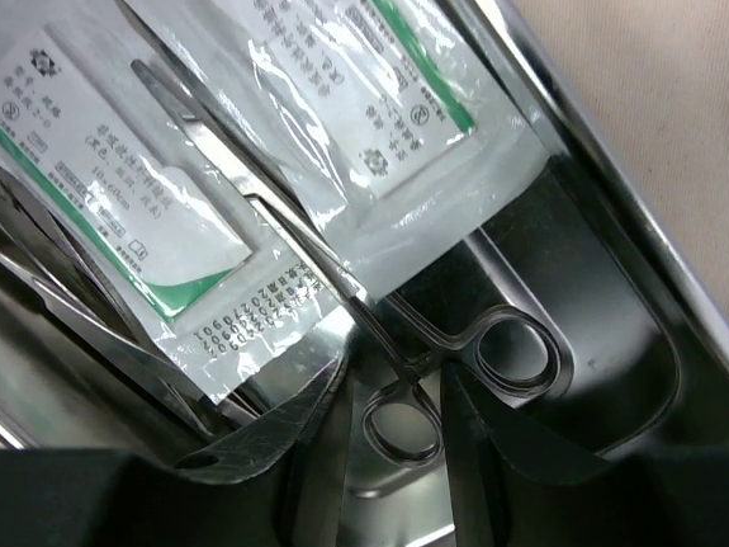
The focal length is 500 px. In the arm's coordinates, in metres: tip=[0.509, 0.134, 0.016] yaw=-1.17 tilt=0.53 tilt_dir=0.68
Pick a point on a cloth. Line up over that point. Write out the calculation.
Cloth: at (691, 83)
Spot straight below the gripper: (386, 363)
Error right in the image ≈ 0.072 m
Error up in the image ≈ 0.077 m
Image right, in the arm's axes = (cos(yaw), sin(yaw)) = (cos(-1.17), sin(-1.17)) = (0.390, -0.921)
Image up, in the arm's axes = (-sin(yaw), cos(yaw)) = (0.921, 0.390)
Move = error right * image right + error up * image up = 0.072 * (0.390, -0.921) + 0.077 * (0.921, 0.390) = (0.099, -0.036) m
Target = tip + move = (0.509, 0.134) + (0.099, -0.036) = (0.608, 0.098) m
Distance to move = sqrt(0.099^2 + (-0.036)^2) = 0.105 m
Lined up to begin with (within 0.02 m)? 0.105 >= 0.02, so no
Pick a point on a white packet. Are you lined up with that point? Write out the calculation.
White packet: at (401, 146)
Spot straight below the gripper: (386, 363)
Error right in the image ≈ 0.005 m
Error up in the image ≈ 0.062 m
Image right, in the arm's axes = (cos(yaw), sin(yaw)) = (cos(-1.17), sin(-1.17)) = (0.390, -0.921)
Image up, in the arm's axes = (-sin(yaw), cos(yaw)) = (0.921, 0.390)
Move = error right * image right + error up * image up = 0.005 * (0.390, -0.921) + 0.062 * (0.921, 0.390) = (0.059, 0.020) m
Target = tip + move = (0.509, 0.134) + (0.059, 0.020) = (0.568, 0.154) m
Distance to move = sqrt(0.059^2 + 0.020^2) = 0.062 m
Lined up (within 0.02 m)? 0.062 >= 0.02, so no
